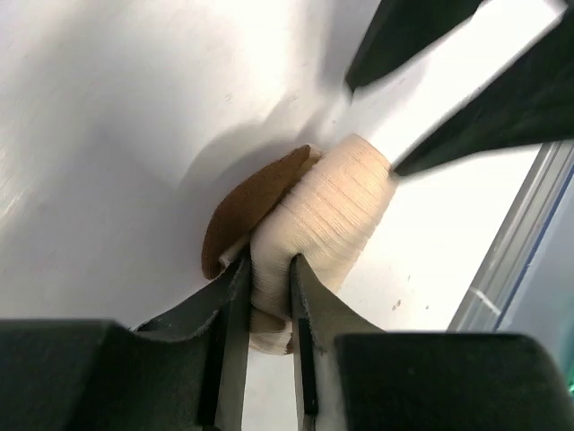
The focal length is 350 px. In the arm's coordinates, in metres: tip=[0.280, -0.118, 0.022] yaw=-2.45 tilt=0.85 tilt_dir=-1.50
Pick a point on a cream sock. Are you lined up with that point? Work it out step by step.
Cream sock: at (329, 215)
Spot straight below the gripper: (250, 247)
Offset right in the picture ≈ 0.013 m
Offset up in the picture ≈ 0.022 m
Picture right, in the arm's axes = (cos(yaw), sin(yaw)) = (cos(-2.45), sin(-2.45)) = (-0.770, -0.638)
Picture up, in the arm's axes = (-sin(yaw), cos(yaw)) = (0.638, -0.770)
Move = offset right · picture right + offset up · picture up = 0.013 · (-0.770, -0.638) + 0.022 · (0.638, -0.770) = (0.004, -0.025) m
Goal = tip + move = (0.280, -0.118) + (0.004, -0.025) = (0.284, -0.143) m
Length of the move = √(0.004² + (-0.025)²) = 0.025 m
Lined up (within 0.02 m)? 0.025 ≥ 0.02, so no
